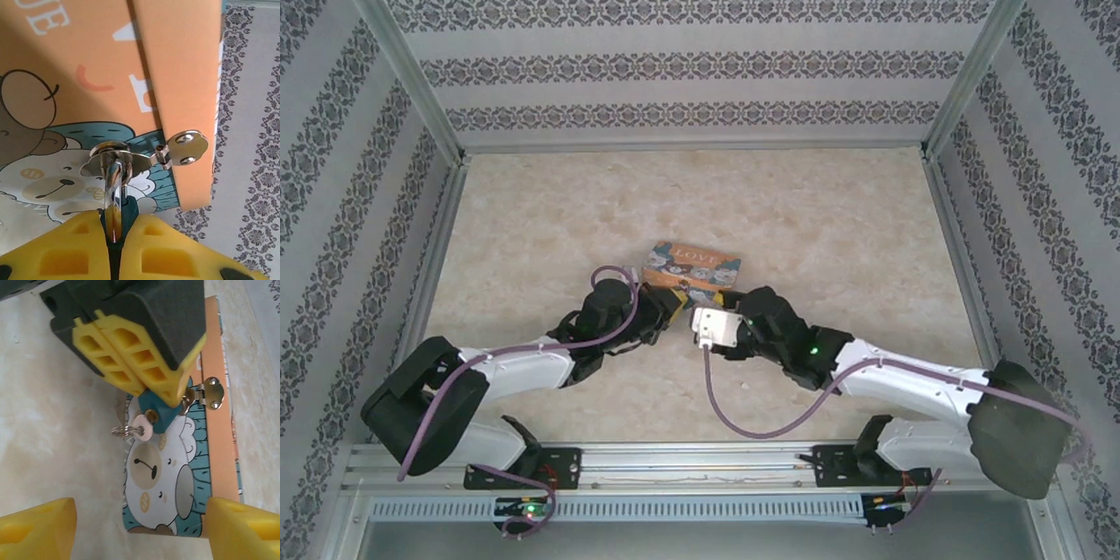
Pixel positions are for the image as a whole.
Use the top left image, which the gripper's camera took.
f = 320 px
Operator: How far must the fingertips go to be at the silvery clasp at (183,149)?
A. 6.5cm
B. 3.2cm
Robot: B. 3.2cm
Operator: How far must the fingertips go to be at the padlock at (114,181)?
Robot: 2.0cm
